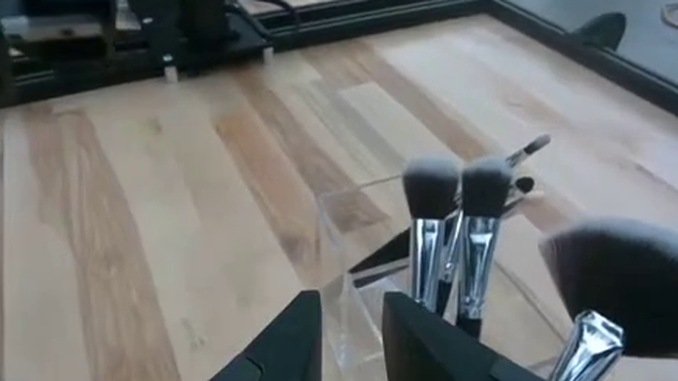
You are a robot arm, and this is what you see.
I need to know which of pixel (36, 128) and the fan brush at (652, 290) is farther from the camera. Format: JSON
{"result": "pixel (36, 128)"}

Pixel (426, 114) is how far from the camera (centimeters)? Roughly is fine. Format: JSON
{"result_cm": 48}

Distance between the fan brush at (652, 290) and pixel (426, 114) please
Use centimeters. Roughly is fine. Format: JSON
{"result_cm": 33}

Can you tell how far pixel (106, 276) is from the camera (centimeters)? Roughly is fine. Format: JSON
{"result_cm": 31}

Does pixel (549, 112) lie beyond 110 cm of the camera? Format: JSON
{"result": false}

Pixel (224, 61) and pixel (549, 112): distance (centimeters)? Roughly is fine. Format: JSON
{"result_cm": 32}

